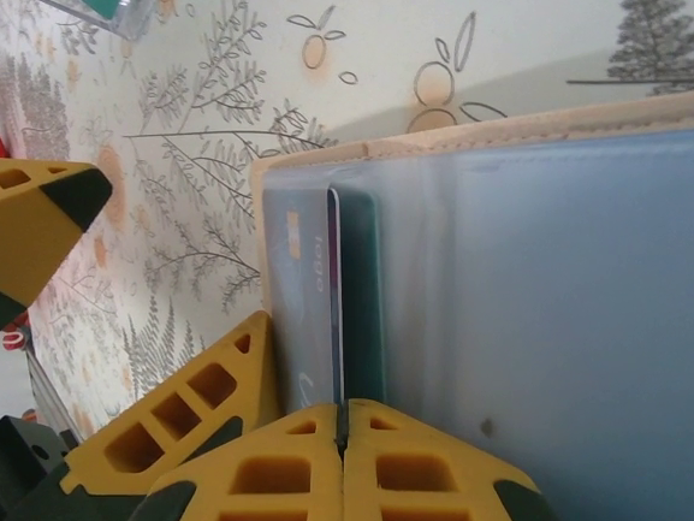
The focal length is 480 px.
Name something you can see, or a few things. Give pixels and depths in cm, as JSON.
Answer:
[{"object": "credit card", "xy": [336, 292], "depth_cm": 10.6}]

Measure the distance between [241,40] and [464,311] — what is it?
109 millimetres

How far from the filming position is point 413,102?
100mm

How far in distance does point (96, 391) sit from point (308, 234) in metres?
0.33

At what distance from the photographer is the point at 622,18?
70 mm

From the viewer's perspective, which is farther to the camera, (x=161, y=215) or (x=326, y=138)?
(x=161, y=215)

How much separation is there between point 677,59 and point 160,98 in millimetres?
177

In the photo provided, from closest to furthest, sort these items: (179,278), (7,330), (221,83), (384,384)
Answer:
(384,384), (221,83), (179,278), (7,330)

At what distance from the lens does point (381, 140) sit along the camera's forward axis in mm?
107

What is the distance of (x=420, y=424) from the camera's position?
0.08 metres

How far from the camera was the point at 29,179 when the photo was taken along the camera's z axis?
168mm

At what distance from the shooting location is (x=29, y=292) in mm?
185

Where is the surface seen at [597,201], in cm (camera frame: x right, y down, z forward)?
(3.4, -0.8, 6.5)

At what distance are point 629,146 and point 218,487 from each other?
7.0 centimetres

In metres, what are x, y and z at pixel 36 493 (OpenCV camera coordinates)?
(-0.066, 0.050, 0.100)

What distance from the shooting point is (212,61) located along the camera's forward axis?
15.6cm

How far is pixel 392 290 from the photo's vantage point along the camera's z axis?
98 mm

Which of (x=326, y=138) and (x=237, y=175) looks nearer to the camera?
(x=326, y=138)
